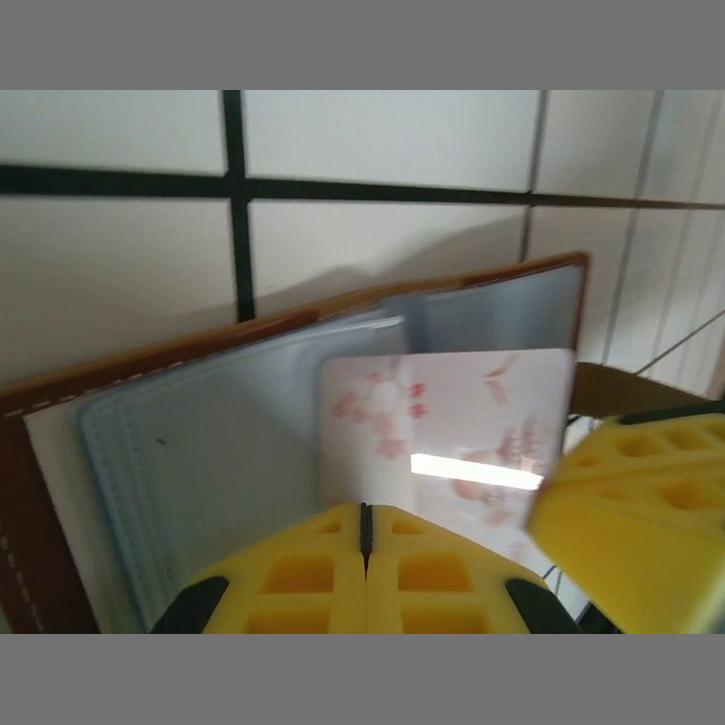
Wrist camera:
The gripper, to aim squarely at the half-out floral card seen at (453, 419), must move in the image up.
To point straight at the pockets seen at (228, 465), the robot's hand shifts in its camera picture up.
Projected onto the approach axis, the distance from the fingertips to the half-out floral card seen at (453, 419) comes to 16mm.
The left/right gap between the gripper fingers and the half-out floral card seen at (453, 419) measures 19mm right.
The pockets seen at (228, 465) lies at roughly 83mm from the camera.
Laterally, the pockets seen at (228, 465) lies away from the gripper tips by 26mm left.
